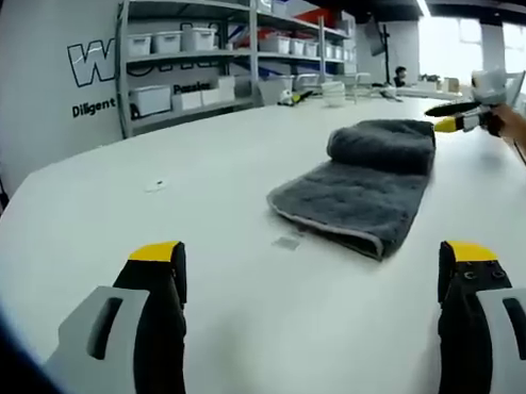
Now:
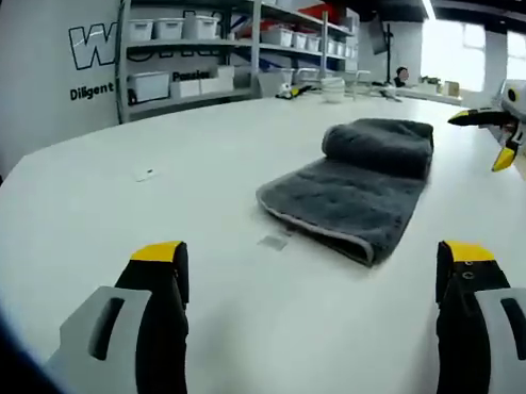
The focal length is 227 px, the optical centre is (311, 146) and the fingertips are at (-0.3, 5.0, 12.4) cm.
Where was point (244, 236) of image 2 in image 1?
[257, 239]
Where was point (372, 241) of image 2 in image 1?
[381, 236]
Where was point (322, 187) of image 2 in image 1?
[330, 189]
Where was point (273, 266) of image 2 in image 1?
[284, 266]
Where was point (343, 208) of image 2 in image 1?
[351, 207]
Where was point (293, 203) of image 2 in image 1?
[303, 205]
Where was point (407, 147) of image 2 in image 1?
[409, 145]
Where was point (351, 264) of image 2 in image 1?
[362, 259]
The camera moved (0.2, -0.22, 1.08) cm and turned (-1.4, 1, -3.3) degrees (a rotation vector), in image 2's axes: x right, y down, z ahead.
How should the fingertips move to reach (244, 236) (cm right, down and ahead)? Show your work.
Match in image 1: (257, 239)
Lens distortion: small
With the camera's turn undone = (257, 239) rotated by (1.4, -1, 3.3) degrees = (248, 230)
Shift in y = 230 - 236 = -6 px, too small to triangulate
Depth ≈ 20.2 cm
Right of the camera ≈ -6.5 cm
Down from the camera ≈ 8.8 cm
From the fingertips = (right, down, depth) - fingertips = (-6.5, 8.8, 20.2) - (-0.3, 5.0, 12.4) = (-6.2, 3.8, 7.8) cm
Between the fingers? no
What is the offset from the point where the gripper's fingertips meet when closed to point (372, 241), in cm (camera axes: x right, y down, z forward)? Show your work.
Match in image 1: (381, 236)
Lens distortion: too large to triangulate
Depth ≈ 17.9 cm
Right of the camera ≈ 5.3 cm
Down from the camera ≈ 8.2 cm
From the fingertips = (right, down, depth) - fingertips = (5.3, 8.2, 17.9) - (-0.3, 5.0, 12.4) = (5.6, 3.2, 5.5) cm
Between the fingers? no
